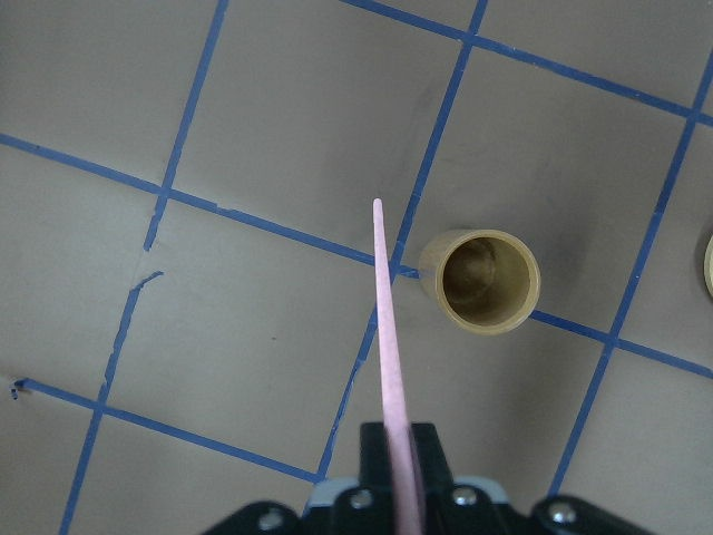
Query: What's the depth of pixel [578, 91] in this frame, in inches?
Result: 20.2 in.
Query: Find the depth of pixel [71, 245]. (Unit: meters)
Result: It's about 0.532 m away.
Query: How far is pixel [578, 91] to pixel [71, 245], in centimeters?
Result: It's about 53.5 cm.
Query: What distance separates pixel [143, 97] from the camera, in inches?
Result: 20.4 in.
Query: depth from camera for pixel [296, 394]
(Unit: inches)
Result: It's roughly 21.3 in from the lens.
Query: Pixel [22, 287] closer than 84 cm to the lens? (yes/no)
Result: Yes
